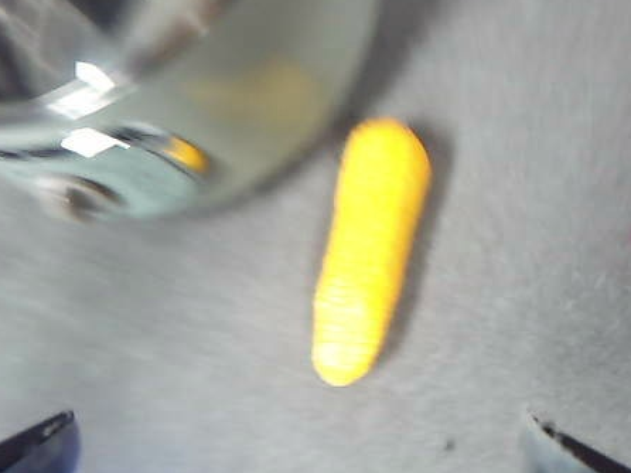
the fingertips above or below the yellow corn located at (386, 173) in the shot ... Below.
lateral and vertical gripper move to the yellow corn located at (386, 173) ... Right by 0.037 meters, then up by 0.021 meters.
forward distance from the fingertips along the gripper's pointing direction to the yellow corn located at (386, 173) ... 0.197 meters.
